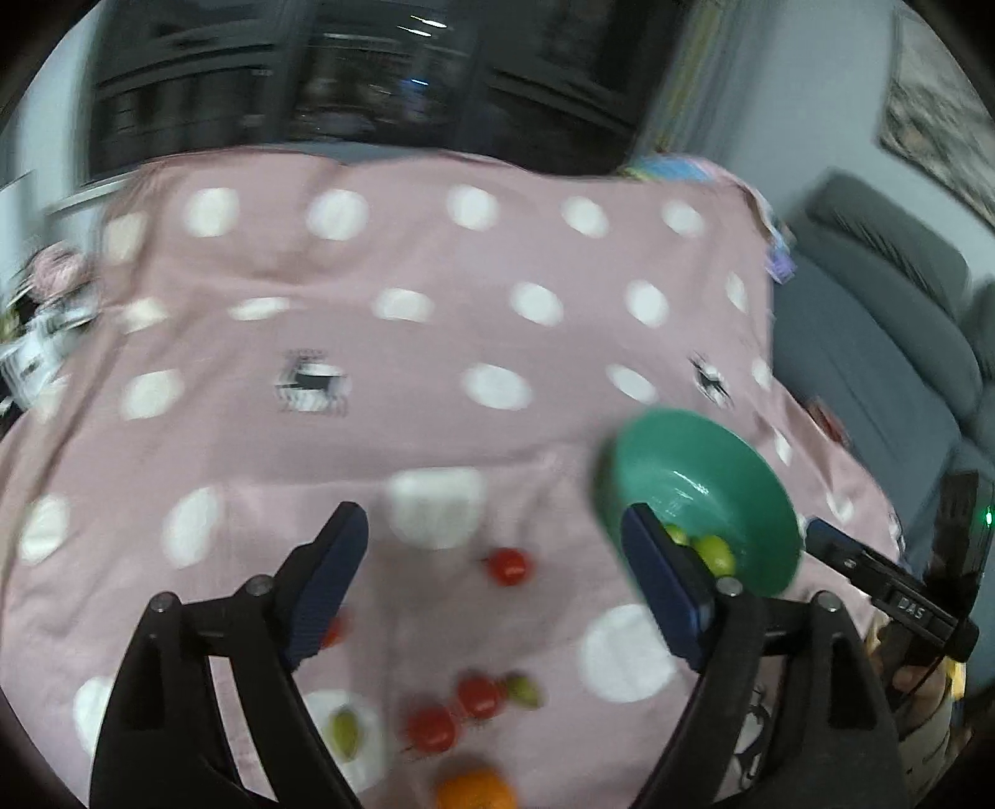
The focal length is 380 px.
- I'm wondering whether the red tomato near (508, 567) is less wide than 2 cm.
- No.
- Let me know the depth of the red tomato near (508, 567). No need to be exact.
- Approximately 25 cm.
